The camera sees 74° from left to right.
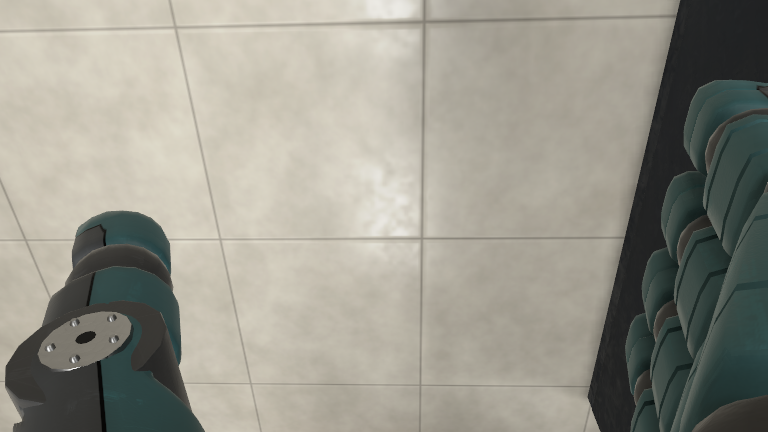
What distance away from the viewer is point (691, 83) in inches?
43.11

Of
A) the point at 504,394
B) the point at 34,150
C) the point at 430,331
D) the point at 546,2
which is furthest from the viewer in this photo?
the point at 504,394

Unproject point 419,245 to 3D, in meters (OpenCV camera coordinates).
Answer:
(0.105, 0.087, 1.510)

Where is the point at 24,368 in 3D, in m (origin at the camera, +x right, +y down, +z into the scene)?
(-0.074, 0.031, 0.106)

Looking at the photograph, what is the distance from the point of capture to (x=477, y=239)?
1493 millimetres

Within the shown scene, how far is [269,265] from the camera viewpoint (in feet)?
5.133

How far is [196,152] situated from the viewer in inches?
54.82

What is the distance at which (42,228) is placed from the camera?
152.9cm

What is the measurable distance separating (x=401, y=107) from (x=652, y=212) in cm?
68.0

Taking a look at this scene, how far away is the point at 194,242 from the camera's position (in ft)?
5.032

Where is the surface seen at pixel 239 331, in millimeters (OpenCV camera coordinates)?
(-480, 383, 1698)

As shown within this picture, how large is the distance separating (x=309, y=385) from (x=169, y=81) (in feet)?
3.627

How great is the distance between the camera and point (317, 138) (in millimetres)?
1360

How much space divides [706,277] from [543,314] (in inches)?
62.65

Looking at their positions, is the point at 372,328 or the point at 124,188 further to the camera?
the point at 372,328

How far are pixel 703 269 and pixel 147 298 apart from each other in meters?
0.135

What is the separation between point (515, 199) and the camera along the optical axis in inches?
56.15

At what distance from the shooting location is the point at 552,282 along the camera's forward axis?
155.7 cm

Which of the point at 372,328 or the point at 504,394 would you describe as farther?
the point at 504,394

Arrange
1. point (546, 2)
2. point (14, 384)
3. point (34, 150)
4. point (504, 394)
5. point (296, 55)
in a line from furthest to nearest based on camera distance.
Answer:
point (504, 394) → point (34, 150) → point (296, 55) → point (546, 2) → point (14, 384)

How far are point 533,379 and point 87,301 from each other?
1814 millimetres

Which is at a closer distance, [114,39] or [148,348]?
[148,348]

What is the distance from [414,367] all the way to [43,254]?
48.50 inches
